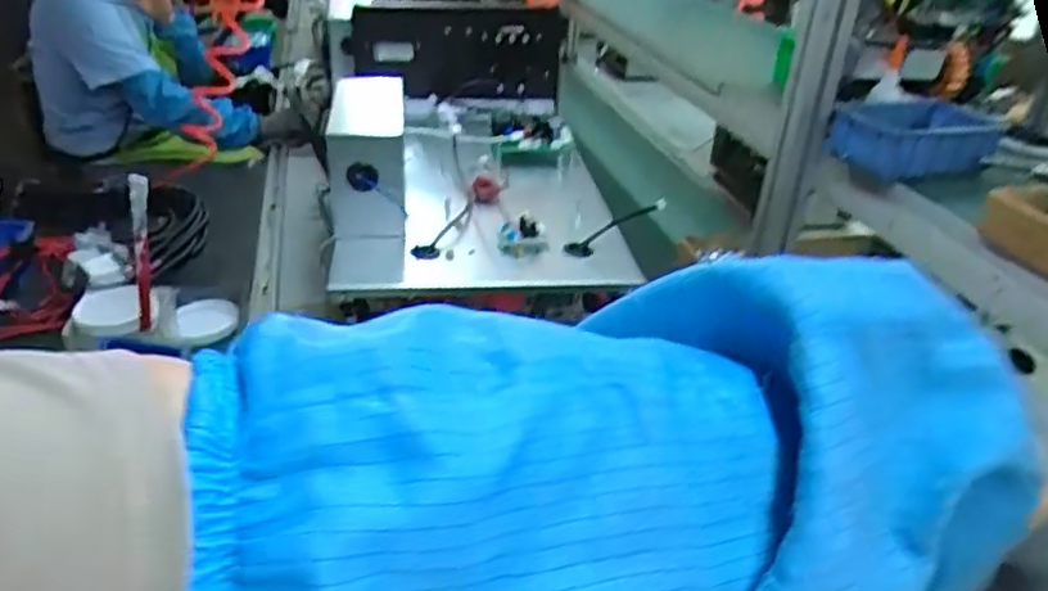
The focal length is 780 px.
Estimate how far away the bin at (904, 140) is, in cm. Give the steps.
Edges: (826, 142), (1001, 136)
Actual size ≈ 18.7 cm
Size in the image = √((1001 - 826)² + (142 - 136)²) = 175 px
Depth = focal length × actual size / size in the image = 780 × 18.7 / 175 = 83.3 cm
